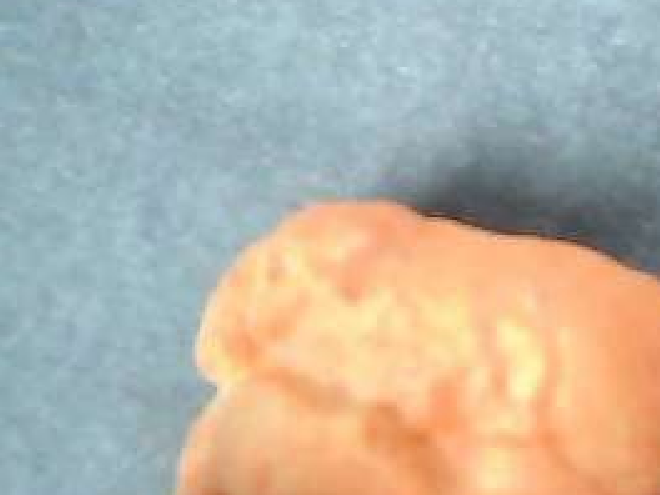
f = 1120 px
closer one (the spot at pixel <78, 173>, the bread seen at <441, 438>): The bread seen at <441, 438>.
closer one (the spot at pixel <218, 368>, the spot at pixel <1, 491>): The spot at pixel <218, 368>.
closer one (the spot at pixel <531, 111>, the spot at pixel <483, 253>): The spot at pixel <483, 253>.
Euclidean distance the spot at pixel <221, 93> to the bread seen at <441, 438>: 7 cm.
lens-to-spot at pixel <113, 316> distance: 15 cm.
